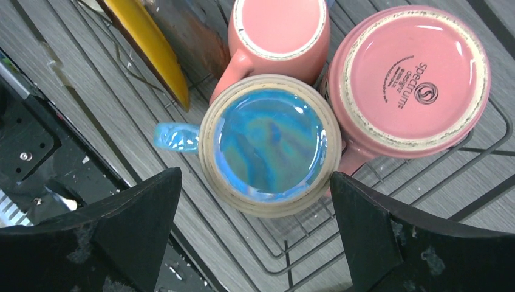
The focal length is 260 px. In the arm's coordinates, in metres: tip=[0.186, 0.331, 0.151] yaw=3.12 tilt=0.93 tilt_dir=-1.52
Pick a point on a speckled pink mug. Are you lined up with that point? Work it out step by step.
Speckled pink mug: at (404, 87)
Spot straight below the gripper: (254, 176)
Gap right in the image ~ 0.086 m
Gap up in the image ~ 0.050 m
Image right, in the arm's axes = (cos(yaw), sin(yaw)) = (cos(3.12), sin(3.12)) = (-1.000, 0.022)
Image up, in the arm's axes = (-sin(yaw), cos(yaw)) = (-0.022, -1.000)
Move = gap right * image right + gap up * image up = 0.086 * (-1.000, 0.022) + 0.050 * (-0.022, -1.000) = (-0.087, -0.048) m
Target = tip + move = (0.186, 0.331) + (-0.087, -0.048) = (0.099, 0.283) m
Length of the move = sqrt((-0.087)**2 + (-0.048)**2) = 0.099 m
Lined up (within 0.02 m)? 0.099 >= 0.02, so no
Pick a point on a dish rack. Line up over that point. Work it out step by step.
Dish rack: at (311, 220)
Spot straight below the gripper: (254, 176)
Gap right in the image ~ 0.049 m
Gap up in the image ~ -0.056 m
Image right, in the arm's axes = (cos(yaw), sin(yaw)) = (cos(3.12), sin(3.12)) = (-1.000, 0.022)
Image up, in the arm's axes = (-sin(yaw), cos(yaw)) = (-0.022, -1.000)
Move = gap right * image right + gap up * image up = 0.049 * (-1.000, 0.022) + (-0.056) * (-0.022, -1.000) = (-0.048, 0.057) m
Target = tip + move = (0.186, 0.331) + (-0.048, 0.057) = (0.138, 0.388) m
Length of the move = sqrt((-0.048)**2 + 0.057**2) = 0.075 m
Already lined up (within 0.02 m)? 0.075 >= 0.02, so no
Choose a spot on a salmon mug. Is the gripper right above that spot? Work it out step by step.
Salmon mug: at (279, 30)
Spot straight below the gripper: (254, 176)
Gap right in the image ~ 0.015 m
Gap up in the image ~ 0.090 m
Image right, in the arm's axes = (cos(yaw), sin(yaw)) = (cos(3.12), sin(3.12)) = (-1.000, 0.022)
Image up, in the arm's axes = (-sin(yaw), cos(yaw)) = (-0.022, -1.000)
Move = gap right * image right + gap up * image up = 0.015 * (-1.000, 0.022) + 0.090 * (-0.022, -1.000) = (-0.017, -0.090) m
Target = tip + move = (0.186, 0.331) + (-0.017, -0.090) = (0.169, 0.241) m
Length of the move = sqrt((-0.017)**2 + (-0.090)**2) = 0.092 m
Lined up (within 0.02 m)? 0.092 >= 0.02, so no
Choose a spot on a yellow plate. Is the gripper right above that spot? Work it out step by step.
Yellow plate: at (126, 11)
Spot straight below the gripper: (254, 176)
Gap right in the image ~ -0.072 m
Gap up in the image ~ 0.092 m
Image right, in the arm's axes = (cos(yaw), sin(yaw)) = (cos(3.12), sin(3.12)) = (-1.000, 0.022)
Image up, in the arm's axes = (-sin(yaw), cos(yaw)) = (-0.022, -1.000)
Move = gap right * image right + gap up * image up = -0.072 * (-1.000, 0.022) + 0.092 * (-0.022, -1.000) = (0.070, -0.094) m
Target = tip + move = (0.186, 0.331) + (0.070, -0.094) = (0.256, 0.237) m
Length of the move = sqrt(0.070**2 + (-0.094)**2) = 0.117 m
Lined up (within 0.02 m)? 0.117 >= 0.02, so no
